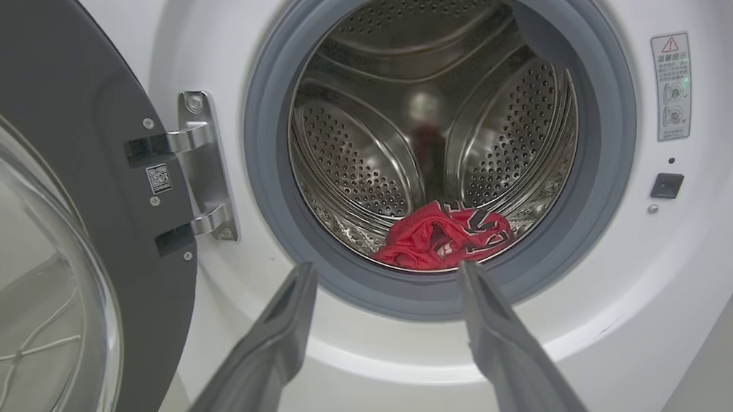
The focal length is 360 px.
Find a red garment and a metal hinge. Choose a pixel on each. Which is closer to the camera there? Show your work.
Red garment: at (447, 234), depth ≈ 46.8 cm
Metal hinge: at (194, 139), depth ≈ 30.2 cm
Depths: 30.2 < 46.8
Closer to the camera: metal hinge
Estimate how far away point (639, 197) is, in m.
0.322
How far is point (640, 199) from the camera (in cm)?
32.2
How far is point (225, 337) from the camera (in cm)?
41.8
